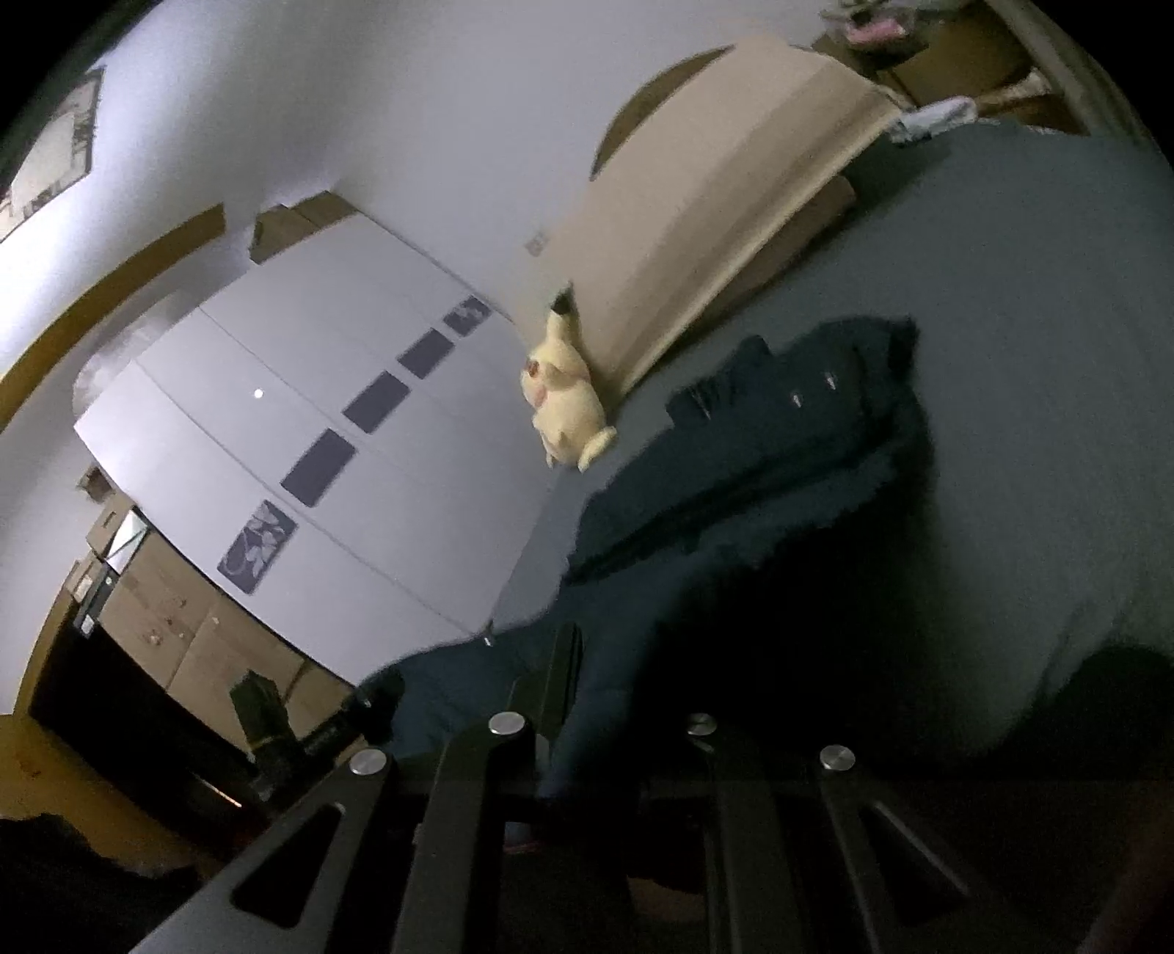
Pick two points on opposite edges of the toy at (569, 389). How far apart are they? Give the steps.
Physical span ≈ 14.2 cm
Edges: (531, 405), (590, 381)
Span in pixels = √((590 − 531)² + (405 − 381)²) = 64 px
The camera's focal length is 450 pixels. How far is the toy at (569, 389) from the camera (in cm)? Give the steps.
Depth = focal length × physical span / span in pixels = 450 × 14.2 / 64 = 99.8 cm
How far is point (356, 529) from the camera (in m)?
1.455
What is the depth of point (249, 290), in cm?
135.6
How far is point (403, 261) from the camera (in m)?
1.841
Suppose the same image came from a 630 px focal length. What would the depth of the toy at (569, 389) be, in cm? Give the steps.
Depth = focal length × physical span / span in pixels = 630 × 14.2 / 64 = 139.8 cm
